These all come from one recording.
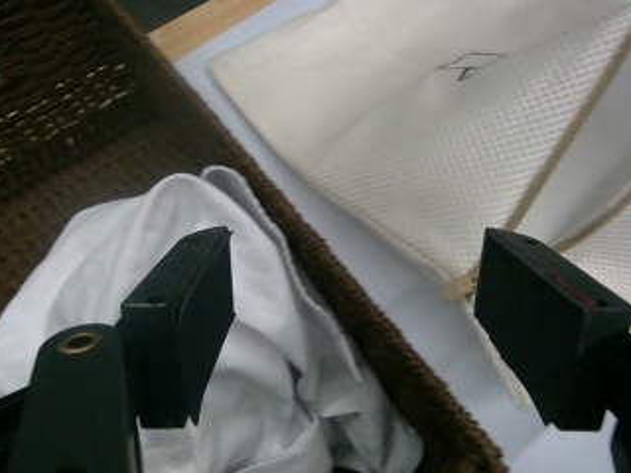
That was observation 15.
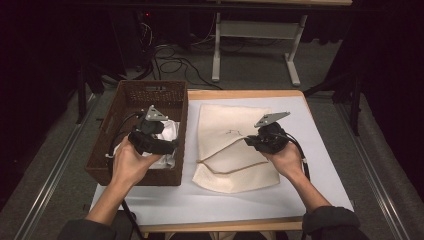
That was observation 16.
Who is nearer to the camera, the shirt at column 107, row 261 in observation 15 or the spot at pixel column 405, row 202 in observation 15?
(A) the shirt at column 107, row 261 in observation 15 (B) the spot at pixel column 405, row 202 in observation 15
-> (A)
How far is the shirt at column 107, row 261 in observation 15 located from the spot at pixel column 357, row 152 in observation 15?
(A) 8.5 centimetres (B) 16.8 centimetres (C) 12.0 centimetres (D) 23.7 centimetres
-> (B)
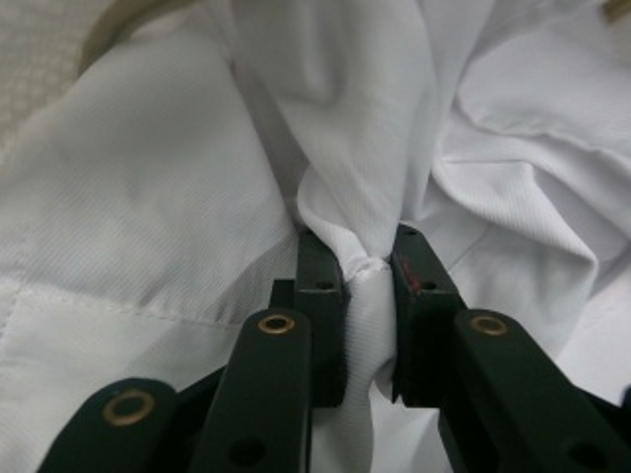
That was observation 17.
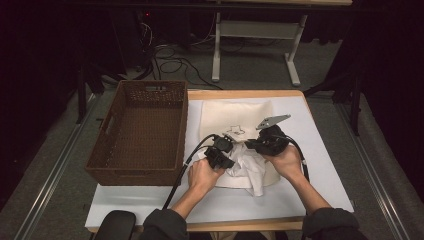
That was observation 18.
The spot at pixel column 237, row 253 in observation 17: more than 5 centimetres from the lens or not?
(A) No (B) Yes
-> (B)
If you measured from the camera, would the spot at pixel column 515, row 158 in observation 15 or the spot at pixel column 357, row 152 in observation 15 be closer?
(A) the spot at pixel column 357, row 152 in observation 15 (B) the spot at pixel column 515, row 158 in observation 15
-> (B)
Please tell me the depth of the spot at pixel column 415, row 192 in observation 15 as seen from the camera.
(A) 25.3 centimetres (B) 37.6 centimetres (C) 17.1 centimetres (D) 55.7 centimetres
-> (A)
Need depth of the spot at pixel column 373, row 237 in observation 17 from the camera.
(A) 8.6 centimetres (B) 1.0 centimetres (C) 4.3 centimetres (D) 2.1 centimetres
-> (A)
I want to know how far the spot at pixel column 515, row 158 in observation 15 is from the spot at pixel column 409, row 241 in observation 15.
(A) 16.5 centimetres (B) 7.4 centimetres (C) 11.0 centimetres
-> (B)
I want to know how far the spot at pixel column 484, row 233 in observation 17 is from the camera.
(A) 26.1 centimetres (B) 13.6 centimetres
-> (B)
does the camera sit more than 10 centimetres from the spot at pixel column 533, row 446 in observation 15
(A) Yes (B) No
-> (A)
